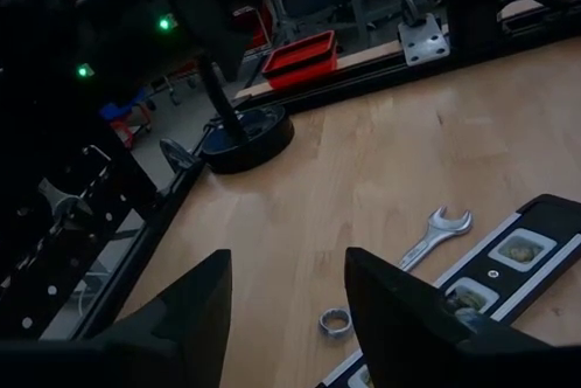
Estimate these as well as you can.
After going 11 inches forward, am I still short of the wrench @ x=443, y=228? No.
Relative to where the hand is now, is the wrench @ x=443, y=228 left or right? Right.
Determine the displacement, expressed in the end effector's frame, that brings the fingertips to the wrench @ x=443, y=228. Right 5.1 inches, then down 2.3 inches, then forward 6.3 inches.
